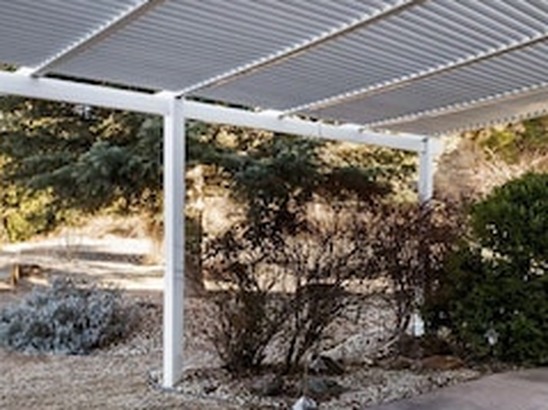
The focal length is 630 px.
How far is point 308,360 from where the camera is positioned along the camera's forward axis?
6074mm

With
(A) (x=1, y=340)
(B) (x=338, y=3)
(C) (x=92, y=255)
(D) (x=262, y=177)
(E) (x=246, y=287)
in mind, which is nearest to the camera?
(B) (x=338, y=3)

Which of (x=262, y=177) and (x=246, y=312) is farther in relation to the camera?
(x=262, y=177)

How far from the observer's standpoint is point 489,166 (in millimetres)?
14009

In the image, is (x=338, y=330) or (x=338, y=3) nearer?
(x=338, y=3)

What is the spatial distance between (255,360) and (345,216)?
6.24 ft

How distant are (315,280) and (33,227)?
9492 mm

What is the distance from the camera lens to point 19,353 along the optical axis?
22.6 ft

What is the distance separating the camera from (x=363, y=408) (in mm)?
4786

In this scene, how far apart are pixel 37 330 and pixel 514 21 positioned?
5.88m

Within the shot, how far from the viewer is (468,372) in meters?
6.06

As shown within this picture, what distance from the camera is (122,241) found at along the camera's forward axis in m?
14.6

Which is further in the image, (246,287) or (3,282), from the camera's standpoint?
(3,282)

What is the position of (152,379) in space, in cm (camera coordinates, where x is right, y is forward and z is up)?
(-115, 578, -164)

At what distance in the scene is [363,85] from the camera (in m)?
5.75

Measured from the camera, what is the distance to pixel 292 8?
3980mm

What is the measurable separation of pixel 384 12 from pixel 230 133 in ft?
19.6

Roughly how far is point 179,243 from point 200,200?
15.4ft

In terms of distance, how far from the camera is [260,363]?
5.93 m

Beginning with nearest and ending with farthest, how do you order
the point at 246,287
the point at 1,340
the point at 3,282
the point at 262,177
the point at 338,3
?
1. the point at 338,3
2. the point at 246,287
3. the point at 1,340
4. the point at 262,177
5. the point at 3,282

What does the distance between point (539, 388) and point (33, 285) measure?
868cm

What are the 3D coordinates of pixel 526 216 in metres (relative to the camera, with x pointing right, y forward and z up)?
(2.47, 6.45, -0.14)

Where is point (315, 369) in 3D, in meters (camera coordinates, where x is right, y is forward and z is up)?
(0.37, 5.85, -1.55)
